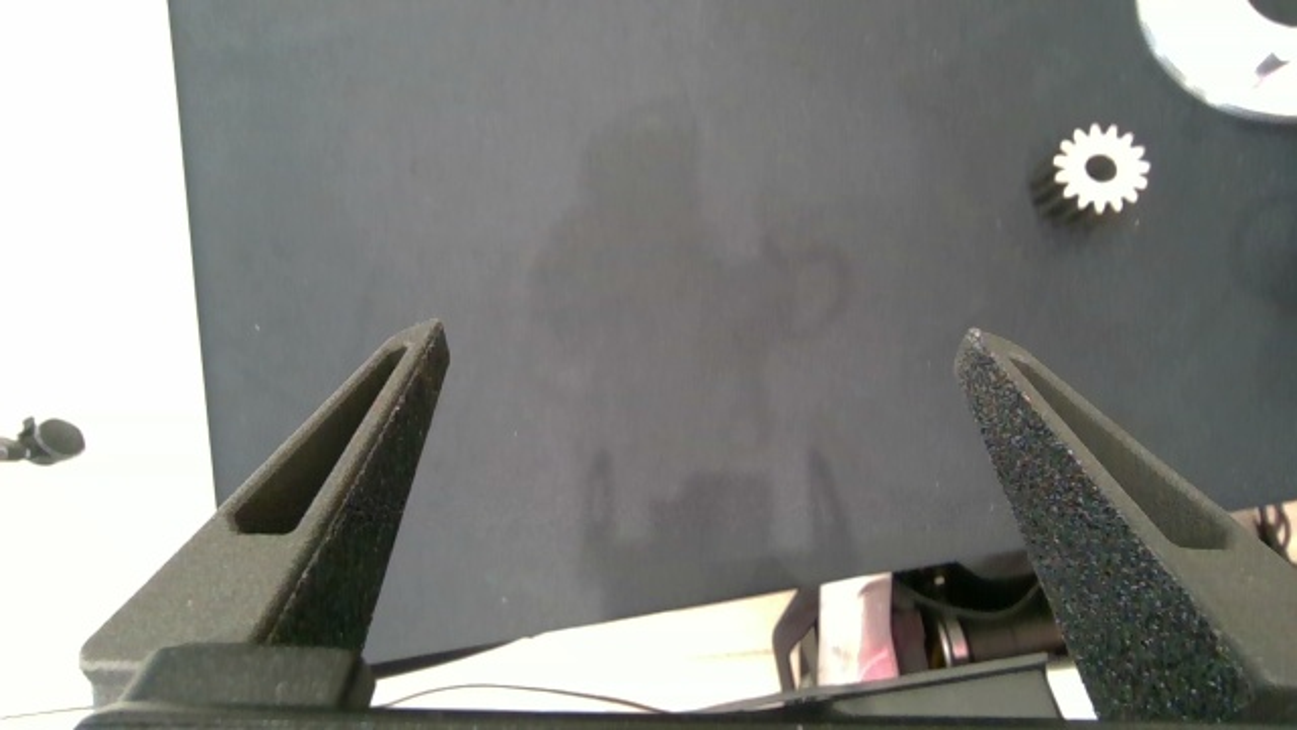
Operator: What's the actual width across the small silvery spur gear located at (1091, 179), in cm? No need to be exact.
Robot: Maybe 4 centimetres.
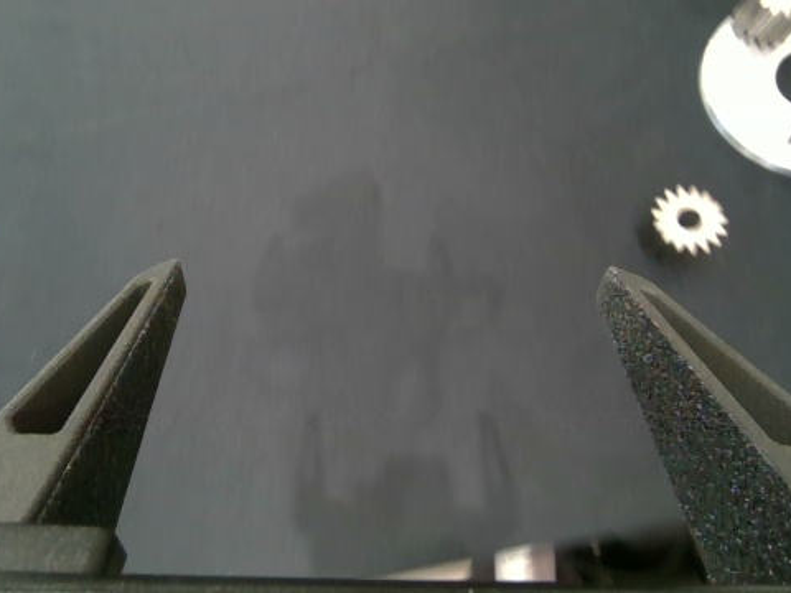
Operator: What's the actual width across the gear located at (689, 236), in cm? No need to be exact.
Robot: Maybe 4 centimetres.
